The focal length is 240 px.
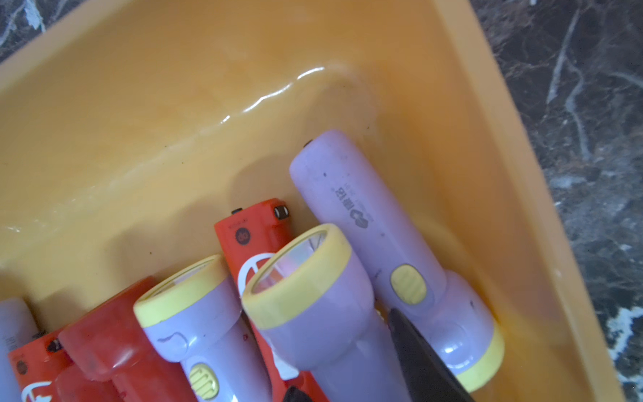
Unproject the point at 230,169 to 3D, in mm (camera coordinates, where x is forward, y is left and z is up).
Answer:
(135, 50, 17)

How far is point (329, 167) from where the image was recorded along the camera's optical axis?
4.13 inches

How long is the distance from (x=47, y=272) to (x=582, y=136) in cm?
32.1

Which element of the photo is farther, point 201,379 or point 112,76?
point 201,379

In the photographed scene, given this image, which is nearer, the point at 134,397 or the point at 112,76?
the point at 112,76

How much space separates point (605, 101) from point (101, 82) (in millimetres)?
242

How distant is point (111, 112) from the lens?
11.4 centimetres

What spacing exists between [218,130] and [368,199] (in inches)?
3.51

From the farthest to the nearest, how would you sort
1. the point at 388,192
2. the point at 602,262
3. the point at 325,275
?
the point at 602,262 > the point at 388,192 > the point at 325,275

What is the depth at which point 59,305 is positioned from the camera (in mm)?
156

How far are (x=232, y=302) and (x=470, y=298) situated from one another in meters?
0.110

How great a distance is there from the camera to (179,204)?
139 mm

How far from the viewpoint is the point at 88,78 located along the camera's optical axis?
0.087m

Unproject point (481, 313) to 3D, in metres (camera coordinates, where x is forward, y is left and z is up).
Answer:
(0.102, -0.068, -0.044)

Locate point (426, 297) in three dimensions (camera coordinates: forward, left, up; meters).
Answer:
(0.102, -0.044, -0.038)

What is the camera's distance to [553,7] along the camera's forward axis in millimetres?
125

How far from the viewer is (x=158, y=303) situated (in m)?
0.111

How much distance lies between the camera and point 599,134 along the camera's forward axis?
0.429ft

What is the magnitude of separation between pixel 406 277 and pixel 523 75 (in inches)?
4.81

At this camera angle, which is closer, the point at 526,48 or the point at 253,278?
the point at 253,278

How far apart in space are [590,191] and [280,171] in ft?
0.573

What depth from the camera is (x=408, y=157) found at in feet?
0.415

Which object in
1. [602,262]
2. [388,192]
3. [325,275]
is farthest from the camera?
[602,262]
